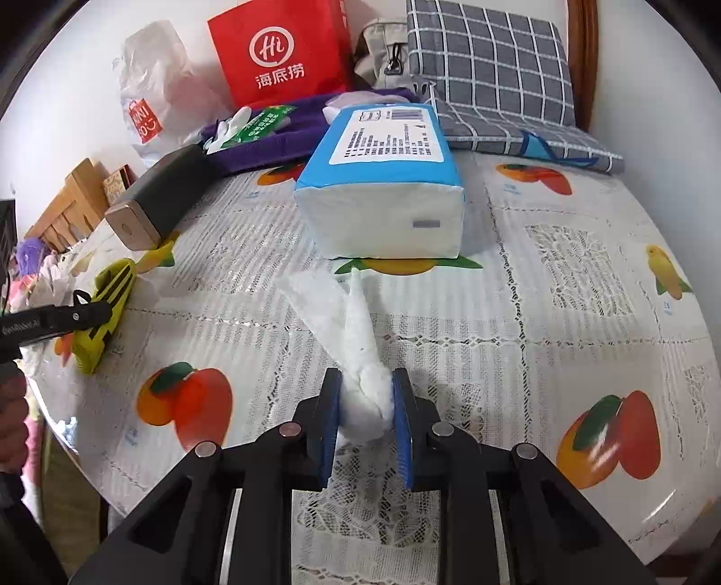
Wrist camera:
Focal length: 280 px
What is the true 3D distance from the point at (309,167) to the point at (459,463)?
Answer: 15.9 cm
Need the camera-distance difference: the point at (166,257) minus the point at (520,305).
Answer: 7.5 cm
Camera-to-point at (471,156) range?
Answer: 24.1 cm
